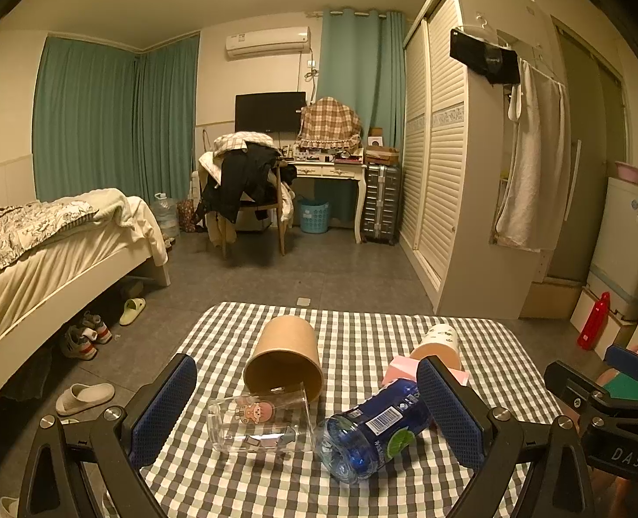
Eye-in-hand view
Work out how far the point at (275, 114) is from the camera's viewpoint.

7.9 feet

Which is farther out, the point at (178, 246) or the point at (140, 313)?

The point at (178, 246)

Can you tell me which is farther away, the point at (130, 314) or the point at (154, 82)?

The point at (154, 82)

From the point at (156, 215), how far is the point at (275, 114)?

5.1 feet

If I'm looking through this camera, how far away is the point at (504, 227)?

3.6 feet

